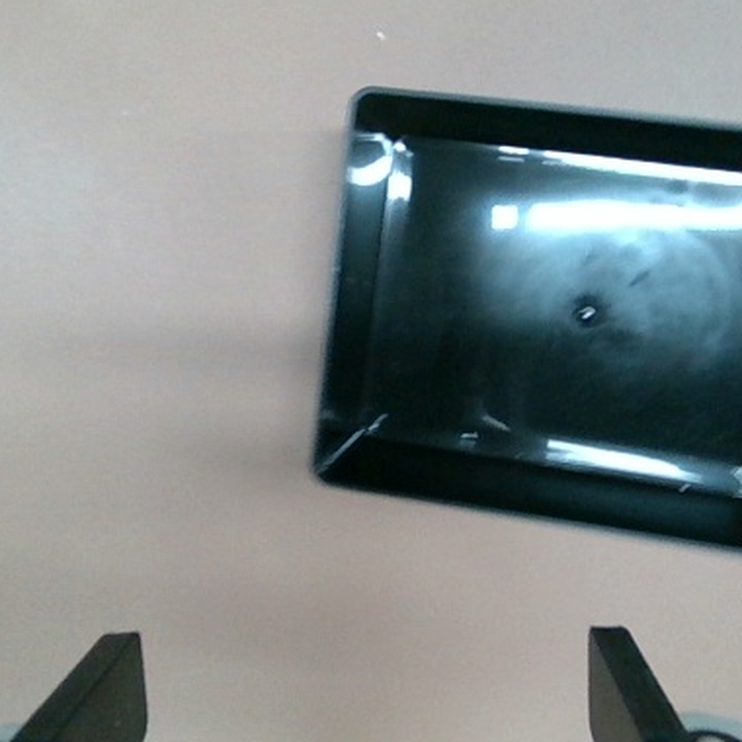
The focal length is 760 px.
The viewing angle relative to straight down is 14 deg.
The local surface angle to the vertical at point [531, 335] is 90 deg.
